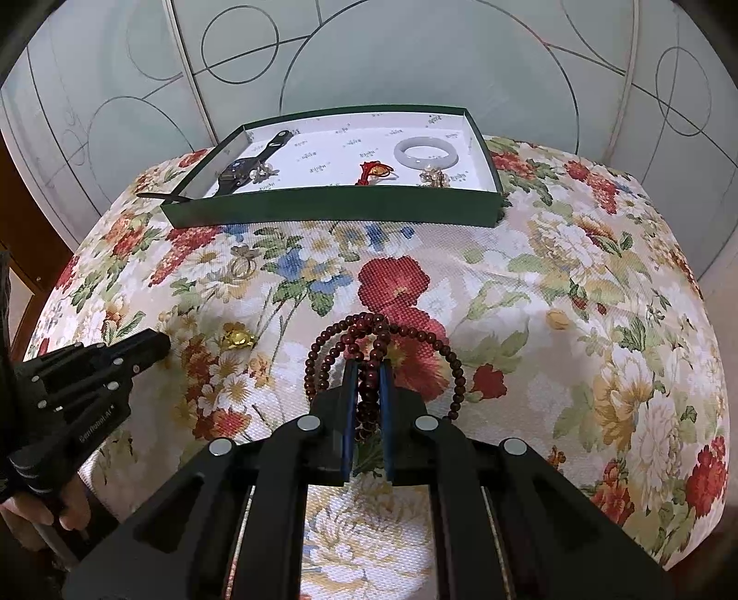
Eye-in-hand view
- Compare the depth of the surface at 219,92 and the surface at 486,383; which is closer to the camera?
- the surface at 486,383
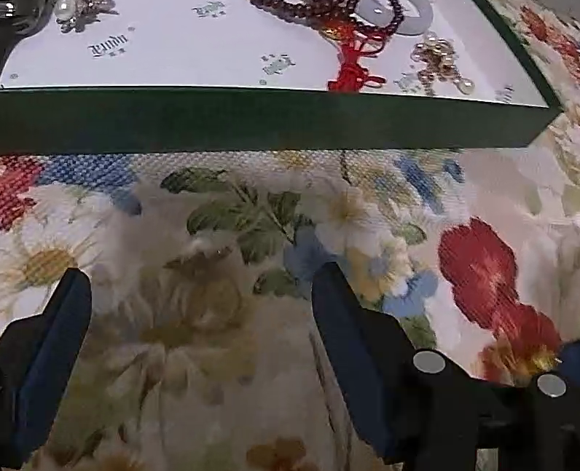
- Compare the depth of the surface at 507,87 and the surface at 221,157; which is closer to the camera?
- the surface at 221,157
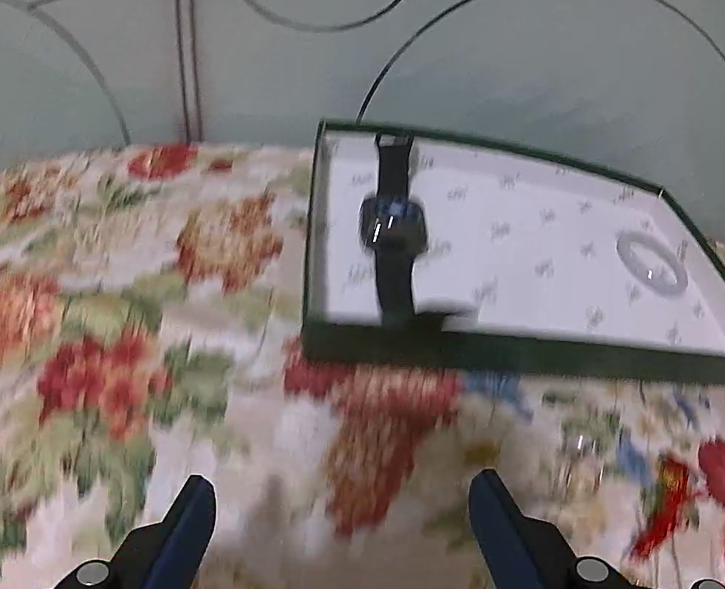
- Compare the depth of the surface at 459,199 and the surface at 56,270; which is closer to the camera?
- the surface at 56,270
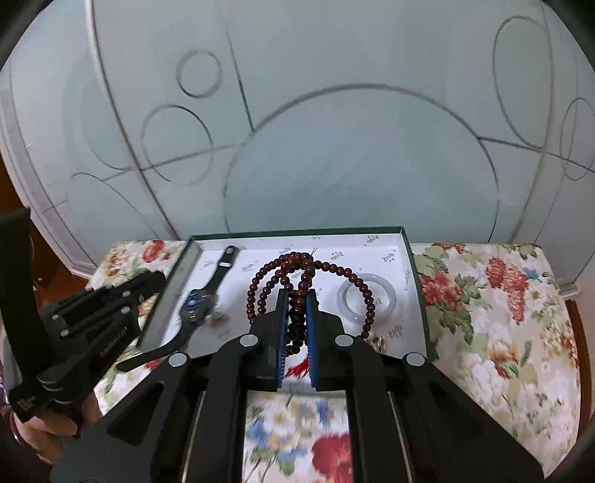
- Compare the depth of the surface at 155,288 and the surface at 463,142; which is closer to the camera?
- the surface at 155,288
